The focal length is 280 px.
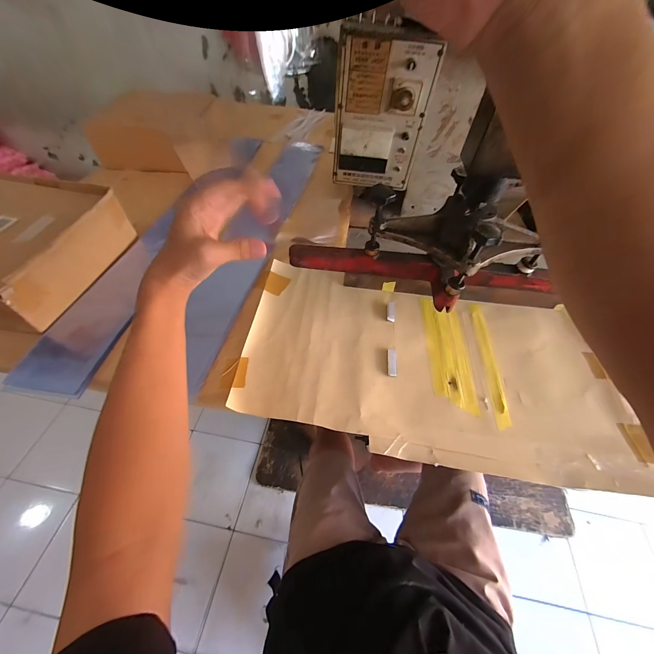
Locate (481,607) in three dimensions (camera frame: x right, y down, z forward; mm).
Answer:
(222, 403, 403)

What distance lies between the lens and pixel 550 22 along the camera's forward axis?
12.0cm

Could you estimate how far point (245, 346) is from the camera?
16.60 inches

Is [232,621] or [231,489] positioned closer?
[232,621]

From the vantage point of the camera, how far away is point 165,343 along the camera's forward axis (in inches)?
10.48

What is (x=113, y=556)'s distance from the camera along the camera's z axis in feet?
0.658

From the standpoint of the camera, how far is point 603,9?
11.6 centimetres

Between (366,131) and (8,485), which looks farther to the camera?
(8,485)

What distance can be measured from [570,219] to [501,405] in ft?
0.982

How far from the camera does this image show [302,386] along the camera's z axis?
1.257 ft

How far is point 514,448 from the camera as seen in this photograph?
351 mm

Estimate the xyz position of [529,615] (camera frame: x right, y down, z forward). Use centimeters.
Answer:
(78.1, 111.3, 108.3)

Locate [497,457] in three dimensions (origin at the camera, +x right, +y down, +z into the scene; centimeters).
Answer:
(20.8, 15.9, 34.3)

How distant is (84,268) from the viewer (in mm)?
458

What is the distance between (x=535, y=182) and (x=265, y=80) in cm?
201.4

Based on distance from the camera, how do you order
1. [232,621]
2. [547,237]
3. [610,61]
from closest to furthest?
[610,61]
[547,237]
[232,621]

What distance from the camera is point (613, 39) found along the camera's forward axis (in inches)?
4.69

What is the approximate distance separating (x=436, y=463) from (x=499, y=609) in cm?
29.7

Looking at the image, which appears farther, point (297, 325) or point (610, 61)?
point (297, 325)

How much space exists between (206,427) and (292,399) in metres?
1.078

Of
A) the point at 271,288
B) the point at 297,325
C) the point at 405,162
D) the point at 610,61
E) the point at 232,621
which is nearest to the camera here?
the point at 610,61

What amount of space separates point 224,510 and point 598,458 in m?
1.206

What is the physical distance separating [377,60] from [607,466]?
65.5 centimetres
